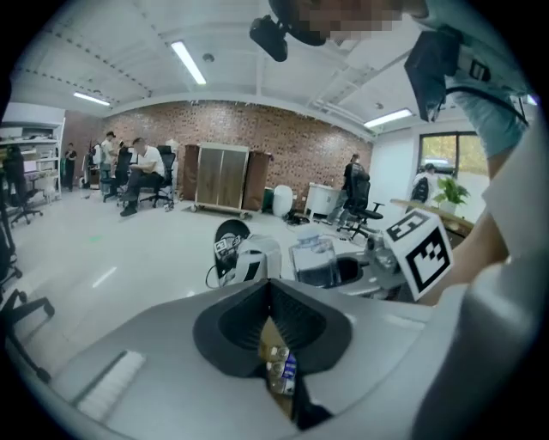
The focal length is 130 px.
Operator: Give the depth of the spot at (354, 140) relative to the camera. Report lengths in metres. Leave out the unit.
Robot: 3.03
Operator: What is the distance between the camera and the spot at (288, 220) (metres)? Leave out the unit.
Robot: 2.43
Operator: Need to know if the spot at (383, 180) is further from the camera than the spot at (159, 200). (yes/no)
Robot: yes
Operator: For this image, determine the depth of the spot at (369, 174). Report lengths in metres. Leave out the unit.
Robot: 3.34
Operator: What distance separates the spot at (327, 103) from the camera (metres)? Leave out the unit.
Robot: 2.23
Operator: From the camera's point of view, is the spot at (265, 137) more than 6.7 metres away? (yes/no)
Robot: no
